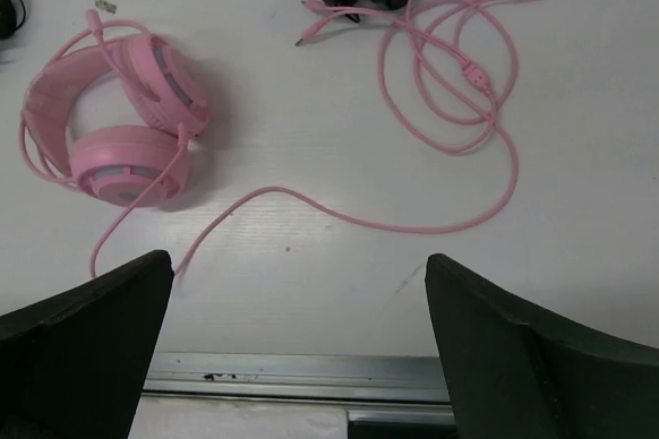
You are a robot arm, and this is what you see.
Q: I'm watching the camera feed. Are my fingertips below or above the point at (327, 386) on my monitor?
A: Above
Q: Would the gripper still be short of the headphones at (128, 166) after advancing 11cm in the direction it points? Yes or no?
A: Yes
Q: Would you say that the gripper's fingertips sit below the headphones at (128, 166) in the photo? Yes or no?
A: Yes
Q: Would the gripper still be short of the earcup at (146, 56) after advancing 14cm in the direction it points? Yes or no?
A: Yes
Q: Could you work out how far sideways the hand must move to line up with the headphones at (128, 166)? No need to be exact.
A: Left 15cm
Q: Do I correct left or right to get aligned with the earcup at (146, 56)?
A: Left
